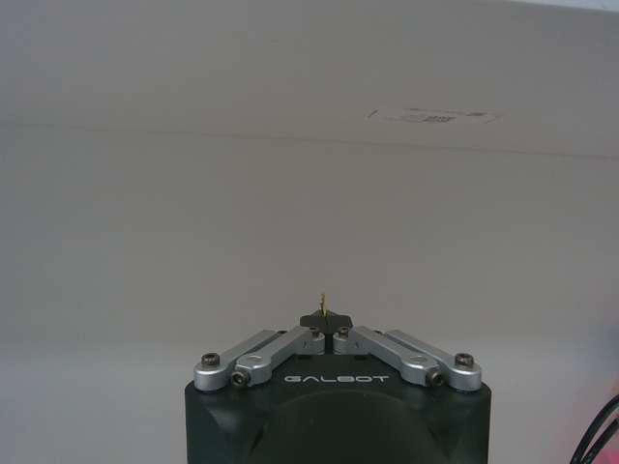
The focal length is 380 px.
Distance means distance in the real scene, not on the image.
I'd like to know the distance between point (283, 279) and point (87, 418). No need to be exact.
24 centimeters
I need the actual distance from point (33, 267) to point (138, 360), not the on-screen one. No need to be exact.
13 centimeters
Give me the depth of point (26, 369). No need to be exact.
36 centimeters
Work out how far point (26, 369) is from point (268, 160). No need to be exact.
30 centimeters
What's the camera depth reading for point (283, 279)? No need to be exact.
38 centimeters
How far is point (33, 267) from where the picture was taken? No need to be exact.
35 centimeters
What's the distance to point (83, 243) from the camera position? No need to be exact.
35 centimeters
